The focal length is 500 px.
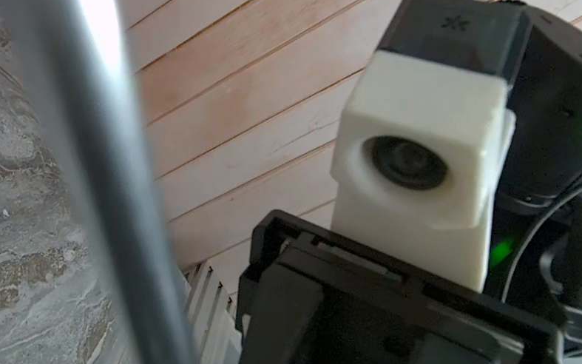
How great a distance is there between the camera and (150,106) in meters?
0.673

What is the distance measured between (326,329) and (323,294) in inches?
0.60

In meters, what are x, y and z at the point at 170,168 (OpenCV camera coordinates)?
(-0.180, -0.019, 0.710)

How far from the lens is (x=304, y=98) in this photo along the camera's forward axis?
0.665m

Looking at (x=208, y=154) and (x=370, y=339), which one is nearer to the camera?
(x=370, y=339)

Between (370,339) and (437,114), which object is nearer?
(437,114)

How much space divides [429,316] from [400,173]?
0.152 ft

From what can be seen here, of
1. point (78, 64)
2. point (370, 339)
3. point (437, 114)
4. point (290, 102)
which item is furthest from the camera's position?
point (290, 102)

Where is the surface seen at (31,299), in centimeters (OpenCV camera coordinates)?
(-23.5, 9.8, 42.7)

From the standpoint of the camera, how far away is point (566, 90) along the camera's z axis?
0.627 ft

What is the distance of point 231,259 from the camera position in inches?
30.45

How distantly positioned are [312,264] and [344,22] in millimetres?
505

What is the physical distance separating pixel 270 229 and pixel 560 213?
0.436 ft

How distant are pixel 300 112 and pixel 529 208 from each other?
47.5cm

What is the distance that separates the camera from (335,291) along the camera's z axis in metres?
0.162

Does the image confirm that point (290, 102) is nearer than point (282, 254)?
No

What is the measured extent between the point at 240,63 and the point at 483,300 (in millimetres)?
535

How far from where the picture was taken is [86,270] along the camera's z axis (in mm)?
508

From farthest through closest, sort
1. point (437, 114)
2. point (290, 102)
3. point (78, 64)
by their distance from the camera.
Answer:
point (290, 102), point (437, 114), point (78, 64)

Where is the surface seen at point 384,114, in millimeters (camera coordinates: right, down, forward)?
(21, -15, 118)

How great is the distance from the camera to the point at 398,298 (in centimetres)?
15.9

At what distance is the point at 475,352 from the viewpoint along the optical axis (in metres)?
0.150

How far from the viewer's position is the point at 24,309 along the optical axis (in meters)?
0.415
